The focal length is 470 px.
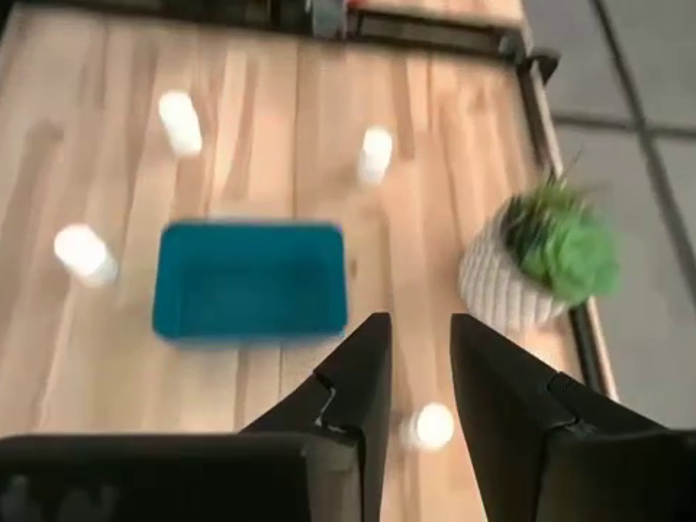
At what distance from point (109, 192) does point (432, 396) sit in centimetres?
44.4

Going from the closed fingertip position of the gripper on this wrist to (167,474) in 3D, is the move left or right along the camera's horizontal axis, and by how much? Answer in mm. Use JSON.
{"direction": "left", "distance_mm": 33}

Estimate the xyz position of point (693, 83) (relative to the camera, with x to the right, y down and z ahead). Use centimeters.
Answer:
(167.8, -86.3, 214.8)

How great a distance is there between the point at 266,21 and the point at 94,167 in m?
0.323

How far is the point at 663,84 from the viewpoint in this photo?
211.2cm

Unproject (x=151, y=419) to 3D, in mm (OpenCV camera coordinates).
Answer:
(-194, 157, 485)

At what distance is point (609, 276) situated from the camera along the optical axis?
1.463ft

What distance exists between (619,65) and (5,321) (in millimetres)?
2492

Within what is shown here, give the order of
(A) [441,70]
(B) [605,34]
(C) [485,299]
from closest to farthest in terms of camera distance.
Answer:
(C) [485,299] → (A) [441,70] → (B) [605,34]

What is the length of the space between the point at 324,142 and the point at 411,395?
0.349 m

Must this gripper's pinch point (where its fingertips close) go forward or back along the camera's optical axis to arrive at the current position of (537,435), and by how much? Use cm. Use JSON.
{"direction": "back", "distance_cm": 4.9}

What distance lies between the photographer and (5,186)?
1.844 ft

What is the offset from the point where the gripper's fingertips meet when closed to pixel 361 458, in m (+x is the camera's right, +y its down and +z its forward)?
(-0.018, 0.007, -0.047)

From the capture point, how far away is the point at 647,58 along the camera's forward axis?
217.3cm

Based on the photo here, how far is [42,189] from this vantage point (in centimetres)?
56.7

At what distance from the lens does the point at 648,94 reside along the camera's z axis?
206.9 cm

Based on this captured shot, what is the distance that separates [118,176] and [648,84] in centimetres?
237.6

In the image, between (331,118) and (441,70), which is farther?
(441,70)

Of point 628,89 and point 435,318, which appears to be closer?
point 435,318

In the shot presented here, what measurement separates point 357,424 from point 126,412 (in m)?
0.494

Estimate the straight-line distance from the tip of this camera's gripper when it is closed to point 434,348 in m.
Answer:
0.458

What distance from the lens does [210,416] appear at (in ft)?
1.615

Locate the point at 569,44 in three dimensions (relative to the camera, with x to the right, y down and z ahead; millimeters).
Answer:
(1037, -1017, 2129)

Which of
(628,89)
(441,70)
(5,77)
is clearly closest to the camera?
(5,77)

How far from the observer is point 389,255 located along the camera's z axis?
592 millimetres

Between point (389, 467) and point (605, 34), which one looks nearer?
point (389, 467)

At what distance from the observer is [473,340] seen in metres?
0.088
